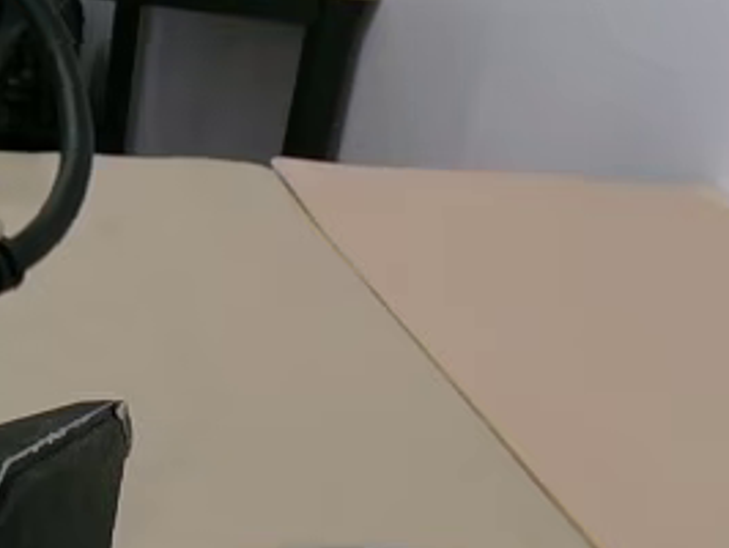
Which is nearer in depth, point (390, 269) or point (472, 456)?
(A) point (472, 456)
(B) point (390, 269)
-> A
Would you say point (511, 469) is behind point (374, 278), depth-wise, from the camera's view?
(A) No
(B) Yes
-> A
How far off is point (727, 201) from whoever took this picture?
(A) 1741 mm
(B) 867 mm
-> B
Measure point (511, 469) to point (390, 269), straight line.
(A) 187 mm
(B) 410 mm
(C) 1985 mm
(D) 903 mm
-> A
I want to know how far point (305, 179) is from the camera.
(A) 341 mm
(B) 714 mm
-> B
